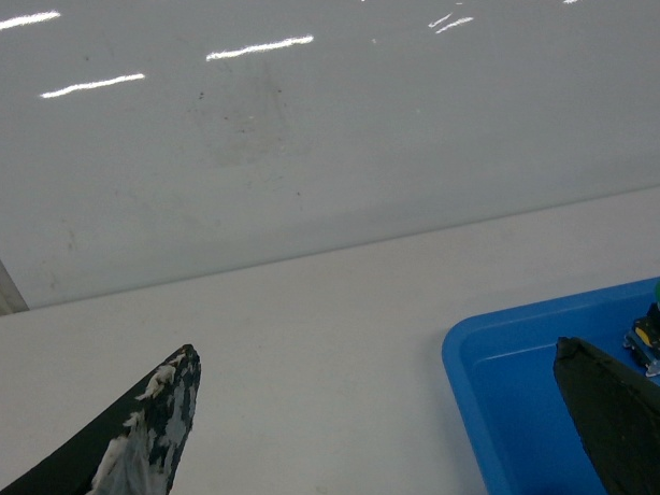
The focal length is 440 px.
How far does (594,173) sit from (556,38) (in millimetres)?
157

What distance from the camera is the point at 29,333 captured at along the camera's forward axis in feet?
1.59

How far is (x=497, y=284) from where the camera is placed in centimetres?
40.7

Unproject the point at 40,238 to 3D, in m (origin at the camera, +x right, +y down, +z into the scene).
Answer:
(-0.327, -0.010, 0.501)

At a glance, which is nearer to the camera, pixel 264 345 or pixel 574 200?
pixel 264 345

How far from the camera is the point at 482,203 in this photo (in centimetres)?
49.8

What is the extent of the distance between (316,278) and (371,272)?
58 millimetres

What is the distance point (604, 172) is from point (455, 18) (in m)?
0.24

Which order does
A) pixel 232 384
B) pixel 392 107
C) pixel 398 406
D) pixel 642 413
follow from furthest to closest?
pixel 392 107 → pixel 232 384 → pixel 398 406 → pixel 642 413

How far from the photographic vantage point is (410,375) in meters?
0.35

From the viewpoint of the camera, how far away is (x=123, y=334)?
0.46 m

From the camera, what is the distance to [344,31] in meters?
0.42

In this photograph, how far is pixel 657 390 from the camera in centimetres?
7.7

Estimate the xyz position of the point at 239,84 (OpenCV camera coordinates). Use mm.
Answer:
(-89, -161, 437)

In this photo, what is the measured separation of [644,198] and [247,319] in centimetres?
43.6

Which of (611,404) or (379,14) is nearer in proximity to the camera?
(611,404)

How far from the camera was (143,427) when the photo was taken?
0.08 metres

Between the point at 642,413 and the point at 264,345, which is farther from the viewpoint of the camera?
the point at 264,345

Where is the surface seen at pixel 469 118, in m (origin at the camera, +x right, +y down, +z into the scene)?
(0.146, -0.135, 0.457)

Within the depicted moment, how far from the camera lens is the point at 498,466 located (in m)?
0.26

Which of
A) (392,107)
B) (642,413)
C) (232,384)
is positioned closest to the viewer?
(642,413)

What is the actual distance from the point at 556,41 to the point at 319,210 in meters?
0.29

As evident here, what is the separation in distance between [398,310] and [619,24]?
0.35 metres
